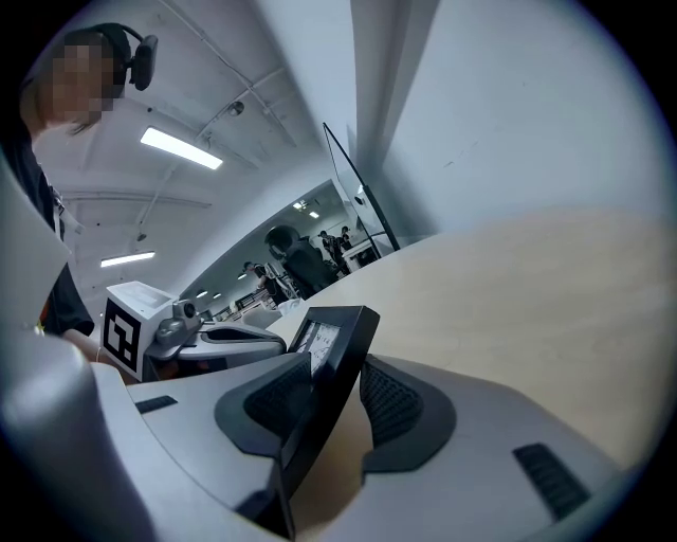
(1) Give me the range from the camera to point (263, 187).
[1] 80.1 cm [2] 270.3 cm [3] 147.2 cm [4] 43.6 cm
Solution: 2
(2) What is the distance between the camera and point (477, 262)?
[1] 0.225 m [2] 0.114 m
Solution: 1
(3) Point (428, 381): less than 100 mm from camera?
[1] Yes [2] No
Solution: 1
